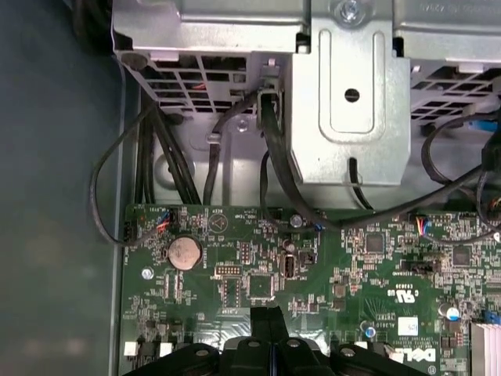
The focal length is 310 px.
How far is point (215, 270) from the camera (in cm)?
19.9
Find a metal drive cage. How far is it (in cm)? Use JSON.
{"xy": [352, 94], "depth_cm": 12.7}
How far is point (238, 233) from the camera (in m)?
0.201
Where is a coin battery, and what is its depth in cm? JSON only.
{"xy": [185, 251], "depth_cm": 19.3}
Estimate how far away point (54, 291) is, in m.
0.132
